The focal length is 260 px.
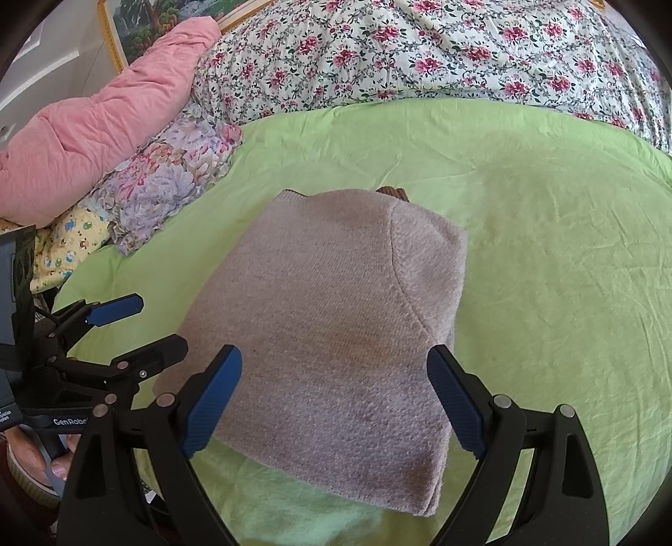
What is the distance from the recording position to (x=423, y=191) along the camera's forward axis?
0.328m

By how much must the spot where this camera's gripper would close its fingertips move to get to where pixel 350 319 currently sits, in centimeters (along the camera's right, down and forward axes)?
(0.9, -1.1, 3.5)

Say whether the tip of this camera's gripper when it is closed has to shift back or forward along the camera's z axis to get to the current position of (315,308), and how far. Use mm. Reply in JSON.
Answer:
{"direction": "forward", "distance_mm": 47}

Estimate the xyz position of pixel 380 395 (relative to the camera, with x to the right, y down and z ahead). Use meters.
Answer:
(0.024, 0.062, 0.127)

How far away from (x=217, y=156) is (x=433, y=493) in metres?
0.723

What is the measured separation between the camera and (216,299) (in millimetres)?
204

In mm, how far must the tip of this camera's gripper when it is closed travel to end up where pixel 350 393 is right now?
28

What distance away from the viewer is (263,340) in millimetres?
167

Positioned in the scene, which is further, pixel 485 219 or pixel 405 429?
pixel 485 219

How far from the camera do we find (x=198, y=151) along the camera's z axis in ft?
1.755

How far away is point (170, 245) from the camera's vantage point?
0.395 meters

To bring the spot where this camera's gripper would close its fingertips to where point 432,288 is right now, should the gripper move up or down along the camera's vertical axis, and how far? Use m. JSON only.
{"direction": "up", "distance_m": 0.029}

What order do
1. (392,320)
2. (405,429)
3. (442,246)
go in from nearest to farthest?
(405,429) < (392,320) < (442,246)

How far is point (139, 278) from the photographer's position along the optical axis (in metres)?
0.353

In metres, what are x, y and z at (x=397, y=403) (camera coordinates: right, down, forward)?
(0.033, 0.065, 0.123)

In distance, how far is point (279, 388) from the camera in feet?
0.476

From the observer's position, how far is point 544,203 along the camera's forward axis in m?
0.228

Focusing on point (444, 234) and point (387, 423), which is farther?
point (444, 234)

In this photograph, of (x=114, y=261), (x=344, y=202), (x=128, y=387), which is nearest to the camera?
(x=128, y=387)

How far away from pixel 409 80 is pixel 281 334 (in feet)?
1.581

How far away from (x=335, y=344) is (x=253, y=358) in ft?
0.185

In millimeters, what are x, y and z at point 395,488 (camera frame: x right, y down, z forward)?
(32, 109, 100)

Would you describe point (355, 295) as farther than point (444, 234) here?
No

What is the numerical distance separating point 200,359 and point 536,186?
416mm

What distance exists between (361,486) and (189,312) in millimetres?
190

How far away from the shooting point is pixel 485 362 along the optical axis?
15.1 centimetres

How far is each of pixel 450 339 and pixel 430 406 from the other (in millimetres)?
60
